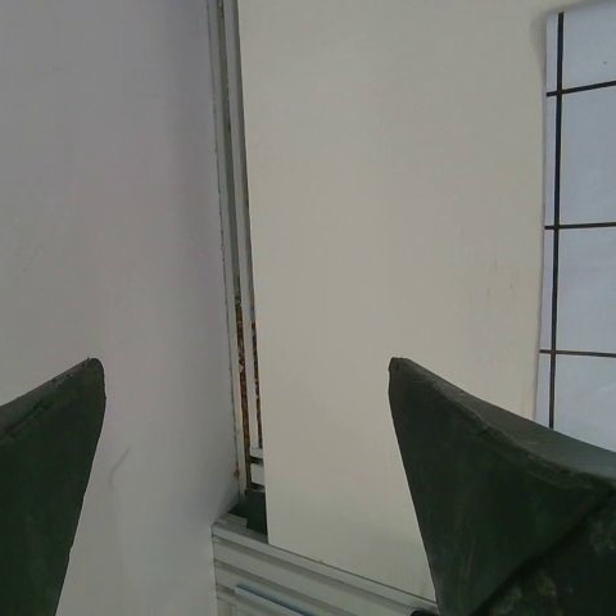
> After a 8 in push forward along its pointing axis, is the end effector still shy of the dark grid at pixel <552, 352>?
no
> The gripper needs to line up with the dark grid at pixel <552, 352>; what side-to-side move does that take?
right by 20.4 cm
